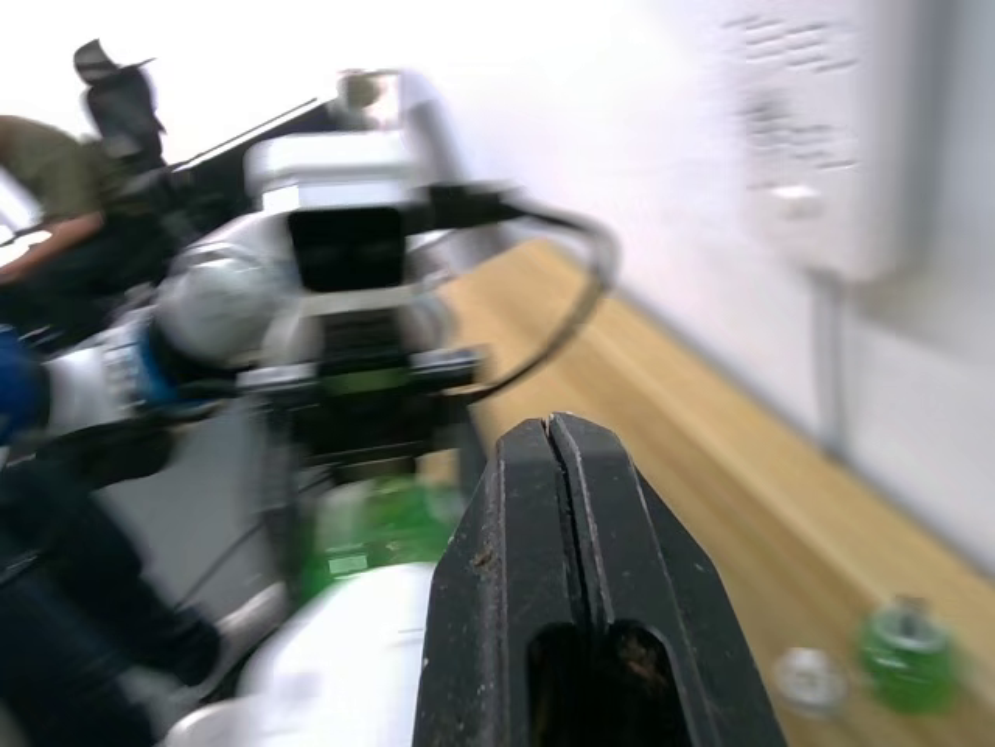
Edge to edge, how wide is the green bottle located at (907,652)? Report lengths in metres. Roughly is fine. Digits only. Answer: 0.05
